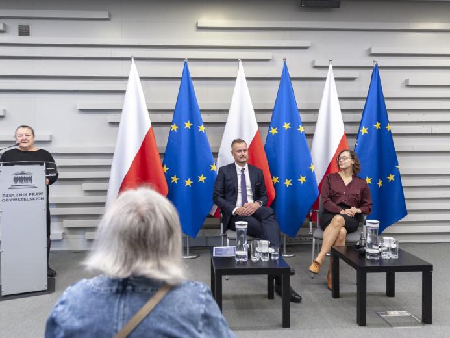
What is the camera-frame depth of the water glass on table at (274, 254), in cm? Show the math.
Edge pixels: (274, 246), (274, 260)
Real size parallel to the image plane ≈ 9.7 cm
Apparent size = 260 - 246 = 14 px
Focal length ≈ 390 px
Distance from the camera = focal length × real size / apparent size = 390 × 9.7 / 14 = 270.2 cm
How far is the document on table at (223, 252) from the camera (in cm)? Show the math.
Edge pixels: (212, 251), (235, 251)
Real size parallel to the image plane ≈ 16.5 cm
Apparent size = 235 - 212 = 23 px
Distance from the camera = focal length × real size / apparent size = 390 × 16.5 / 23 = 279.8 cm
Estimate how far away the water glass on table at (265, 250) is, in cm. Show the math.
Edge pixels: (264, 240), (264, 261)
Real size parallel to the image plane ≈ 14.6 cm
Apparent size = 261 - 240 = 21 px
Distance from the camera = focal length × real size / apparent size = 390 × 14.6 / 21 = 271.1 cm
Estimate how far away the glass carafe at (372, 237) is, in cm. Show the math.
Edge pixels: (371, 219), (372, 259)
Real size parallel to the image plane ≈ 29.3 cm
Apparent size = √((372 - 371)² + (259 - 219)²) = 40 px
Distance from the camera = focal length × real size / apparent size = 390 × 29.3 / 40 = 285.7 cm
